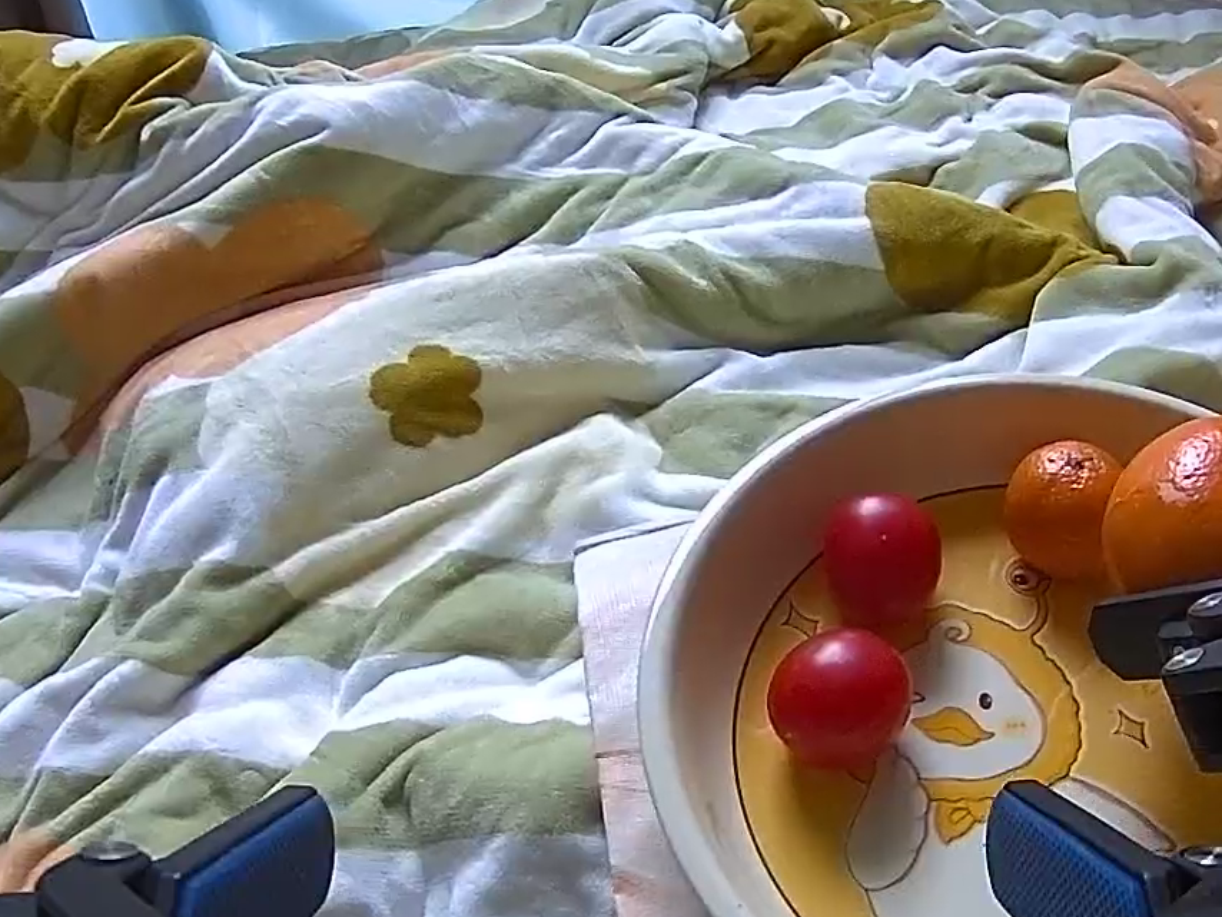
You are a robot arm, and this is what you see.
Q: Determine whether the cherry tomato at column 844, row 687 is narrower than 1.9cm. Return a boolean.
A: False
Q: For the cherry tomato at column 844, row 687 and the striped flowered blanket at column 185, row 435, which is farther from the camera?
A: striped flowered blanket
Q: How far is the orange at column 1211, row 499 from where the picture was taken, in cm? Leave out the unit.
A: 19.9
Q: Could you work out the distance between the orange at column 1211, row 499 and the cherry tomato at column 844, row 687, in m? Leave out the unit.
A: 0.087
